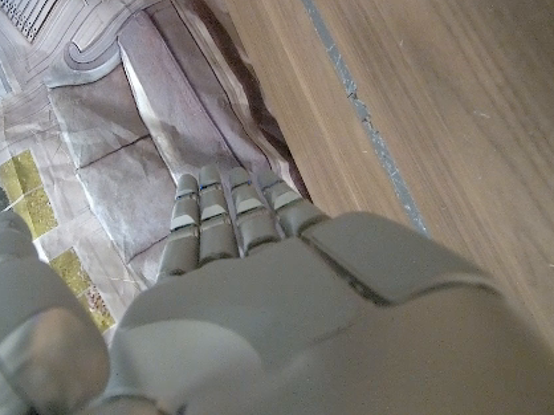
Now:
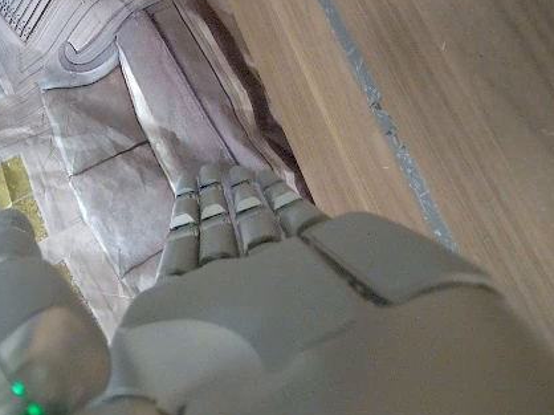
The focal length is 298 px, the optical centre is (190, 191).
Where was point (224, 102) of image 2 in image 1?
[221, 97]
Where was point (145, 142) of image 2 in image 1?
[147, 136]
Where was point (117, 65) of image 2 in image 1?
[119, 63]
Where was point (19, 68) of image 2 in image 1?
[25, 67]
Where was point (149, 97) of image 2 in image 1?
[150, 93]
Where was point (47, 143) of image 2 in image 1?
[54, 139]
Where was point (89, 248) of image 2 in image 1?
[96, 236]
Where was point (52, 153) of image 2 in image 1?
[60, 147]
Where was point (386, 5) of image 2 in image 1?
[356, 8]
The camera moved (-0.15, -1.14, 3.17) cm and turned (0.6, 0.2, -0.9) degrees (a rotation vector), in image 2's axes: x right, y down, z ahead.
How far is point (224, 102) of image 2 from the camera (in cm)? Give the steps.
In image 1: (221, 97)
Lens distortion: small, but non-square pixels can throw off triangulation
Depth by eye ≈ 50.9 cm
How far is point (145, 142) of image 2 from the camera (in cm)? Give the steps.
In image 1: (147, 136)
Lens distortion: small
Corrected for the turn = (147, 136) rotated by (-0.6, -0.2, 0.9) degrees = (147, 139)
Disparity in y = 139 - 142 = -3 px, too small to triangulate
Depth by eye ≈ 52.2 cm
